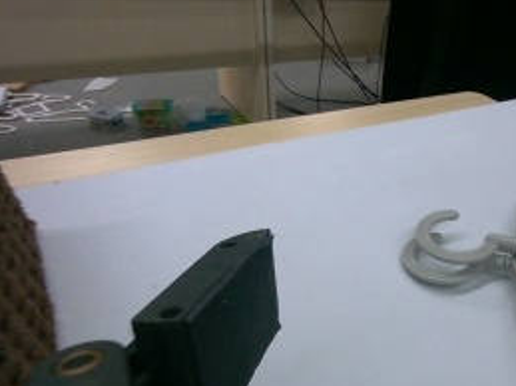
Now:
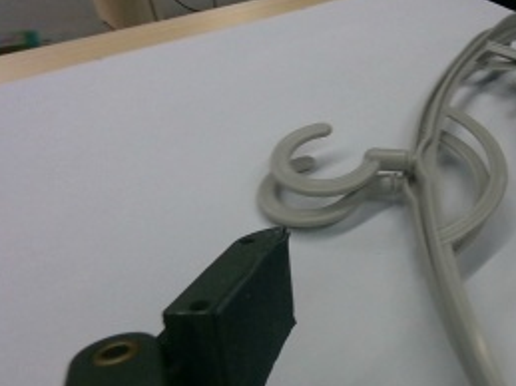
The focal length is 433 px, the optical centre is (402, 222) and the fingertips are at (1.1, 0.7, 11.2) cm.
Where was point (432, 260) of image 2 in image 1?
out of view
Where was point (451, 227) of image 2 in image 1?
out of view
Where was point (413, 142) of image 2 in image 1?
out of view
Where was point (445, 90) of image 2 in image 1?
out of view
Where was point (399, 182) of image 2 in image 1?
[510, 261]
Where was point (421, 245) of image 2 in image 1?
out of view
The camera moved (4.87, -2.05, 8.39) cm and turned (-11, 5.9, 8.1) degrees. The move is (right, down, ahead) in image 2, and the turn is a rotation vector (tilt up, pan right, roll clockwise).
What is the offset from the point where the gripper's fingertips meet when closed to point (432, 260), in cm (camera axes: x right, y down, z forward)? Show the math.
Same point in image 1: out of view, so can't triangulate
Depth ≈ 21.4 cm
Right of the camera = (x - centre x) * depth / focal length = (432 - 402) * 21.4 / 433 = 1.5 cm
Down from the camera = (y - centre y) * depth / focal length = (260 - 222) * 21.4 / 433 = 1.9 cm
Offset = (right, down, depth) - fingertips = (1.5, 1.9, 21.4) - (1.1, 0.7, 11.2) = (0.4, 1.2, 10.2) cm
Is that point where the fingertips would close? no
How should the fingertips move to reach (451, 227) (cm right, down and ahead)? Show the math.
Same point in image 1: out of view, so can't triangulate
Depth ≈ 22.6 cm
Right of the camera = (x - centre x) * depth / focal length = (451 - 402) * 22.6 / 433 = 2.6 cm
Down from the camera = (y - centre y) * depth / focal length = (227 - 222) * 22.6 / 433 = 0.3 cm
Offset = (right, down, depth) - fingertips = (2.6, 0.3, 22.6) - (1.1, 0.7, 11.2) = (1.5, -0.4, 11.4) cm
Is that point where the fingertips would close? no
